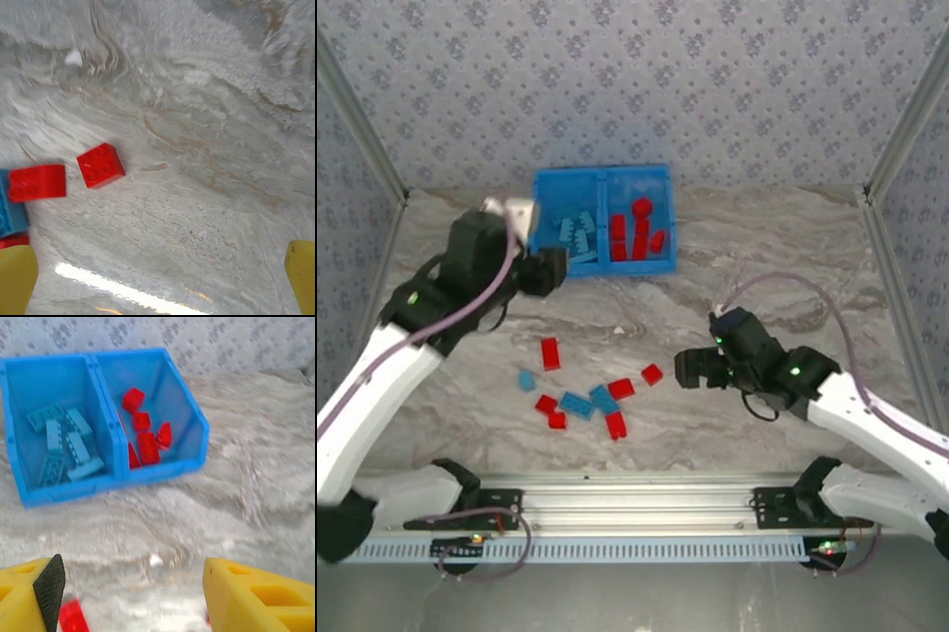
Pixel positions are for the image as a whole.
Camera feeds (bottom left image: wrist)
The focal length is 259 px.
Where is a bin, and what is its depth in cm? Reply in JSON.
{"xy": [69, 490], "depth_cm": 38.5}
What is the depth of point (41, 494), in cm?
37.4
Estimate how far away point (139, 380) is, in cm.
53.8
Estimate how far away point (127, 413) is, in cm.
54.1
